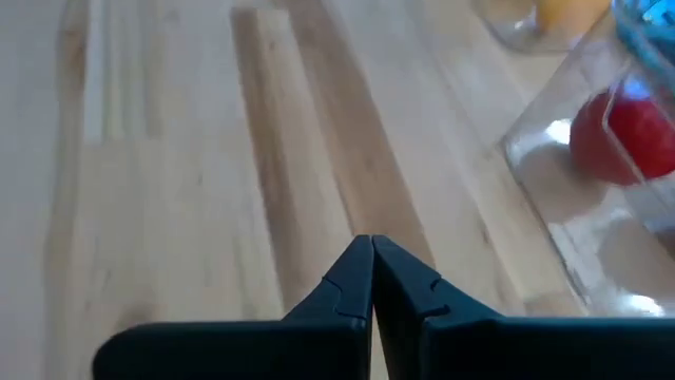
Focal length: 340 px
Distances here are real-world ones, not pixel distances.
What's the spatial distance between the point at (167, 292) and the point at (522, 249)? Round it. about 0.20 m
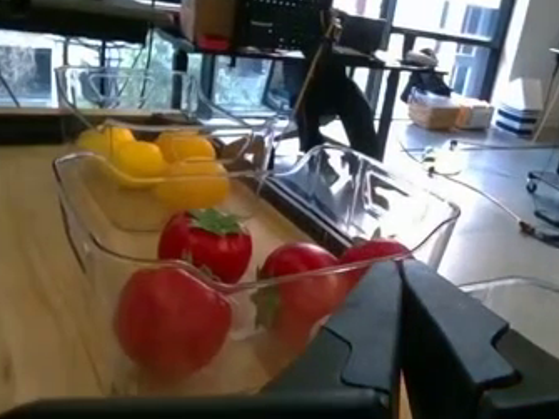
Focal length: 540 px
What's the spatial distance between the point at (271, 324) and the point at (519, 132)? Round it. about 5.92 m
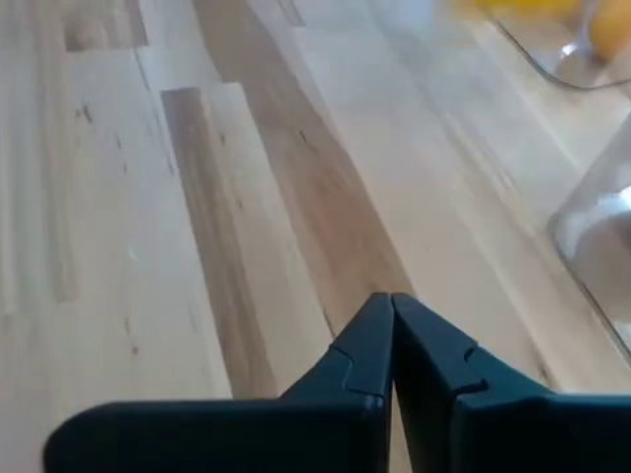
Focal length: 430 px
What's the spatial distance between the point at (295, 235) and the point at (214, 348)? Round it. about 0.06 m
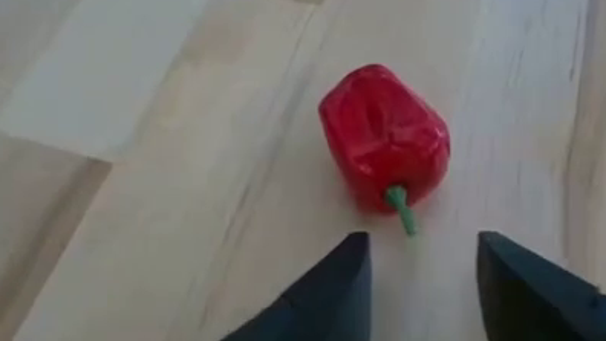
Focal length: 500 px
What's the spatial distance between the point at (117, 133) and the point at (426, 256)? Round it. about 0.09 m
